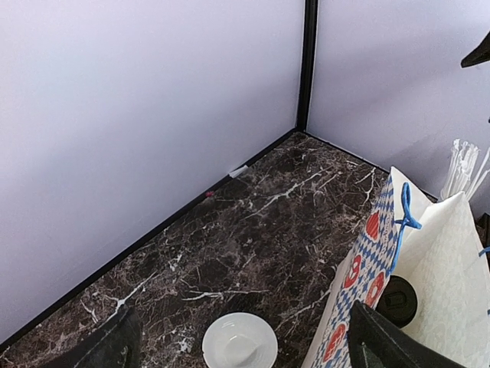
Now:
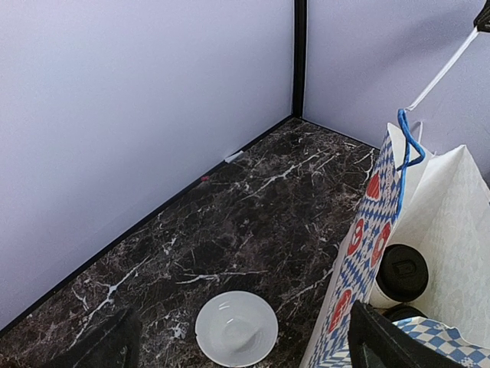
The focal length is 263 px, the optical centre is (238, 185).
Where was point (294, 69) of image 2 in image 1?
[300, 83]
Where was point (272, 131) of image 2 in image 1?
[276, 145]
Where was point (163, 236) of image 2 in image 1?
[169, 252]
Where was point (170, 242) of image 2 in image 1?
[176, 259]
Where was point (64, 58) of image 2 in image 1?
[74, 81]
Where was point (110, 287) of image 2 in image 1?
[118, 301]
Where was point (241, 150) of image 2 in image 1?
[245, 165]
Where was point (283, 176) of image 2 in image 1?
[286, 195]
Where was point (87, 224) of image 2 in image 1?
[96, 240]
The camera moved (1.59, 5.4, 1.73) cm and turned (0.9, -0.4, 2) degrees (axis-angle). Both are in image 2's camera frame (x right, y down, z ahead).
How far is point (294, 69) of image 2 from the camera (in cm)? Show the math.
Same point in image 1: (300, 83)
Lens distortion: too large to triangulate
Estimated depth ≈ 81.8 cm
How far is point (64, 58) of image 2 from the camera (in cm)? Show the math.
Same point in image 1: (74, 81)
Lens distortion: too large to triangulate
Estimated depth ≈ 32.1 cm
